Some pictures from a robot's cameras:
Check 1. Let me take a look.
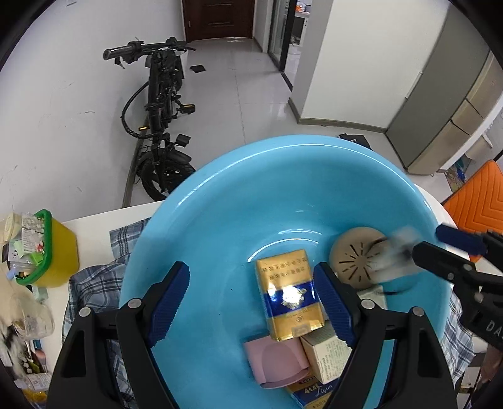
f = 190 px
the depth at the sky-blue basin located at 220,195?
5.1 inches
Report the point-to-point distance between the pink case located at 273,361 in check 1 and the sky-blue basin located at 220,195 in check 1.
7.1 inches
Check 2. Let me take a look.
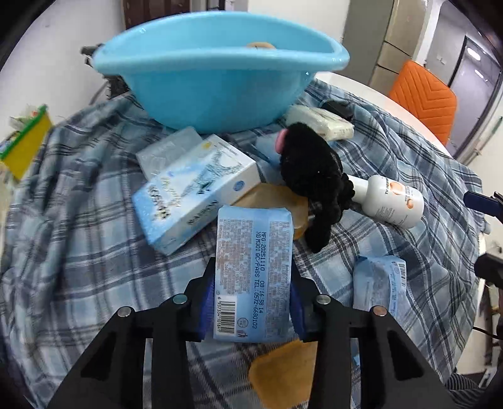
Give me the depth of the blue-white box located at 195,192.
4.8 inches
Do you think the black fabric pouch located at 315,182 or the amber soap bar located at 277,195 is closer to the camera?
the black fabric pouch
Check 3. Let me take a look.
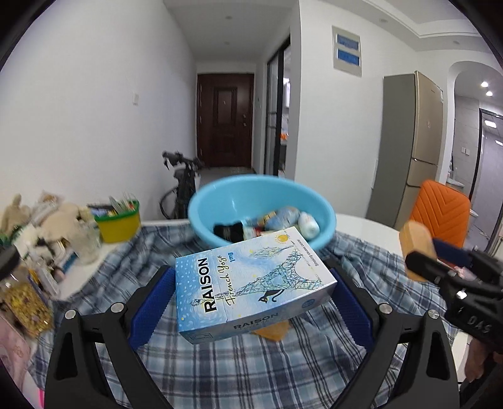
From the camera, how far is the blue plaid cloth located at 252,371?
7.9 inches
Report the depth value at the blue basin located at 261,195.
20.7 inches
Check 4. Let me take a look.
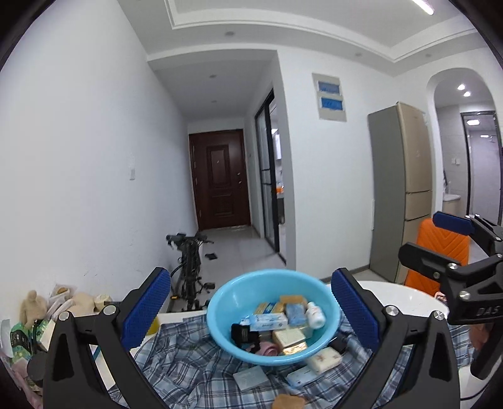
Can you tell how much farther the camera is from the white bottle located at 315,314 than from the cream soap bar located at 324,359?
3.4 inches
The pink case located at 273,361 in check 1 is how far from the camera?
6.3 inches
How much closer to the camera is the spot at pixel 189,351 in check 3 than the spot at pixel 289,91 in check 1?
55.5 inches
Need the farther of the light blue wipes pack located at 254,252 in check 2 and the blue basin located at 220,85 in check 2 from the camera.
the blue basin
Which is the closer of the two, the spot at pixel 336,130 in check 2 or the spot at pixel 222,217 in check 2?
the spot at pixel 222,217 in check 2
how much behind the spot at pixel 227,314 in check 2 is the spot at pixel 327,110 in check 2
5.1 inches
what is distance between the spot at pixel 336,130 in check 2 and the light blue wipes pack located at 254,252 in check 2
5.9 inches
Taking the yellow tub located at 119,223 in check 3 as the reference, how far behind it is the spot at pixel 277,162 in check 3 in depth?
89.0 inches
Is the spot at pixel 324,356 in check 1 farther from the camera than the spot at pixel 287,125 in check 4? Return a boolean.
false
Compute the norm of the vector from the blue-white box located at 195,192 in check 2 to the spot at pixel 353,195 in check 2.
4.8 inches
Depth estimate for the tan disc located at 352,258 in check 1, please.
7.7 inches
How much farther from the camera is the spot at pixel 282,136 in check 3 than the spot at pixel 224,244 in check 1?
95.3 inches
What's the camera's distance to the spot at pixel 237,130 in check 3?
153.7 inches
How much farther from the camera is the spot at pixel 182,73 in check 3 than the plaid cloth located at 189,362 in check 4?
70.7 inches
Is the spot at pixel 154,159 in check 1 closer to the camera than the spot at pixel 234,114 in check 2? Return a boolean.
false
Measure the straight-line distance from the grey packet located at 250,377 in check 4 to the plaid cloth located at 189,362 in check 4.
6.3 inches
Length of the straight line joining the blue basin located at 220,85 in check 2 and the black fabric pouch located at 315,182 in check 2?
4.0 inches
